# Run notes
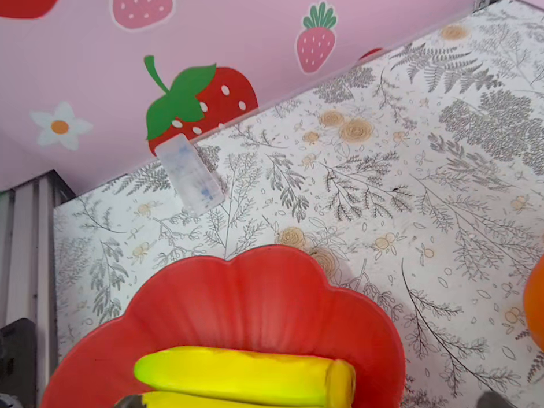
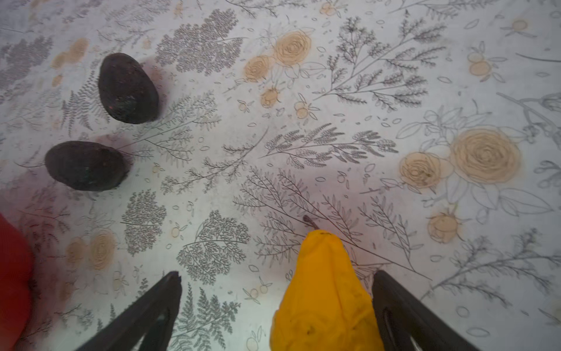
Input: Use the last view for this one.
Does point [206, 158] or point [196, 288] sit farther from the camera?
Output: point [206, 158]
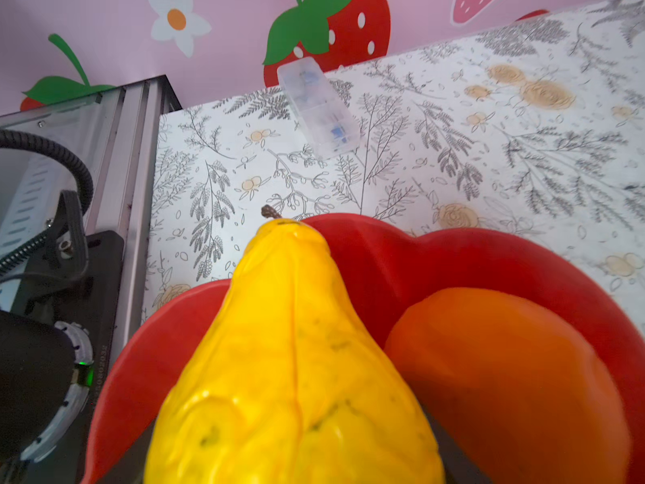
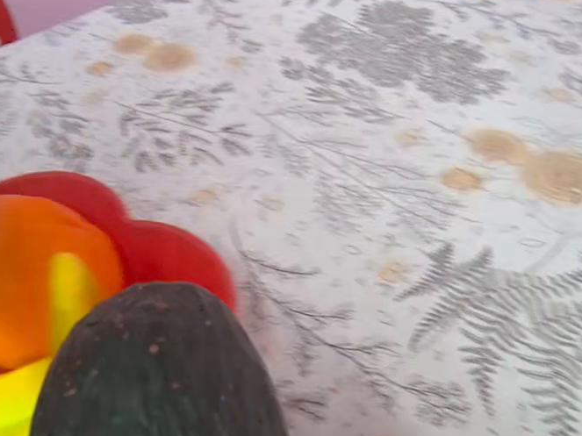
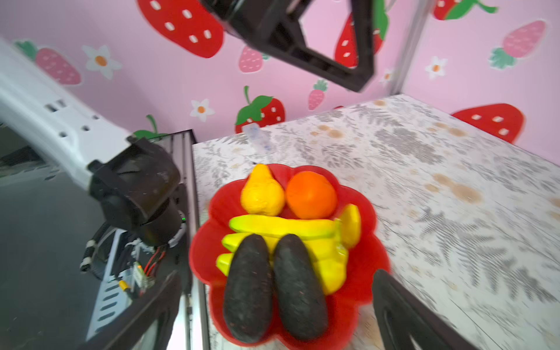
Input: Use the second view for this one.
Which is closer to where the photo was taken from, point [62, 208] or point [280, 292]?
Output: point [280, 292]
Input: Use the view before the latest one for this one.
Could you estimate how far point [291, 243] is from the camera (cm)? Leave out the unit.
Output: 33
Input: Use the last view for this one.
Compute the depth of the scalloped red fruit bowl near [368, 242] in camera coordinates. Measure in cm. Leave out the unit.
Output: 25
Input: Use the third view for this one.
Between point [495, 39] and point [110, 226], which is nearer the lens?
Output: point [110, 226]
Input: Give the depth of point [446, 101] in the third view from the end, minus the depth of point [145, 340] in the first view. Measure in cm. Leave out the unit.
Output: -5
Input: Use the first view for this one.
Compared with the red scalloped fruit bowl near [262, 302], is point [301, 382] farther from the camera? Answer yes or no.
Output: No.
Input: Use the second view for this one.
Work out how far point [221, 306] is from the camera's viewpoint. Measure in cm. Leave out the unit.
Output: 16
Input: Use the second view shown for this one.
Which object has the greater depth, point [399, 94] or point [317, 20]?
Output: point [317, 20]
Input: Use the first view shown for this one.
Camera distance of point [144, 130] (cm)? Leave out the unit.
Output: 55
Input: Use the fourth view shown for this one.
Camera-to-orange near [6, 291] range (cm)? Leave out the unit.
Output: 22
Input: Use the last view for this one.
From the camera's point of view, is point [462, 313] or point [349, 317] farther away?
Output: point [462, 313]
